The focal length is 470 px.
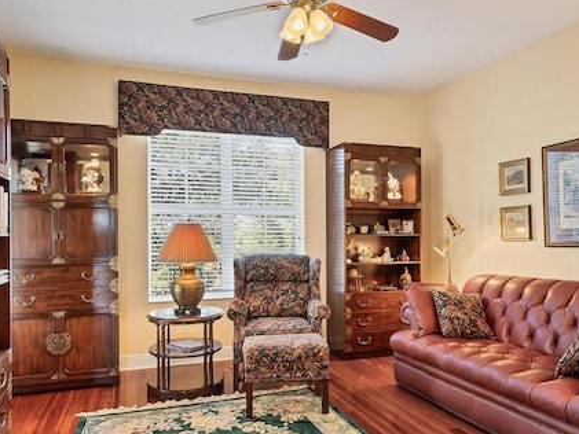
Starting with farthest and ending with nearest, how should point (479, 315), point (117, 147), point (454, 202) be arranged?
point (454, 202)
point (117, 147)
point (479, 315)

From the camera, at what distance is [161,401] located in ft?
11.3

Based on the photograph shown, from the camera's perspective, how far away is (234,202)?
4.85m

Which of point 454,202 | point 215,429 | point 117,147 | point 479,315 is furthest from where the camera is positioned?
point 454,202

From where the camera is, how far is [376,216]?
524cm

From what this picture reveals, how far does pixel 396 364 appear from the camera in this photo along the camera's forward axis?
3685 mm

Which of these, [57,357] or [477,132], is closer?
[57,357]

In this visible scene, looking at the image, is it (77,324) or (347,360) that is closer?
(77,324)

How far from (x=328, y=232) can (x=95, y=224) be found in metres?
2.35

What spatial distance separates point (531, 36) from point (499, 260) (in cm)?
192

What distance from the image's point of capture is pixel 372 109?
211 inches

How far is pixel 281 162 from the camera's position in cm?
505

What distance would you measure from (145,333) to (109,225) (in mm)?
1144

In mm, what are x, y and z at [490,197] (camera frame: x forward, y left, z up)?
(4441, -1918, 186)

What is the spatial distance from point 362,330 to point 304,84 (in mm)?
2631

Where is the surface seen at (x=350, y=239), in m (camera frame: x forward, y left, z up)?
(5.00, -0.65, -0.25)

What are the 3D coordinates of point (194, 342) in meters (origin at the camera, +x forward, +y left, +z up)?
(3.98, 0.81, -1.08)

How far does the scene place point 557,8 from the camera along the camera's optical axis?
3.37 m

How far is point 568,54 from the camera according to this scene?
3649mm

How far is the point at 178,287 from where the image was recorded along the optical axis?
3.79 m

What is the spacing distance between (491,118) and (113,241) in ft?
11.8

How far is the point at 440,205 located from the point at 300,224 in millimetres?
1575

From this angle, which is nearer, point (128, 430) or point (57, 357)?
point (128, 430)
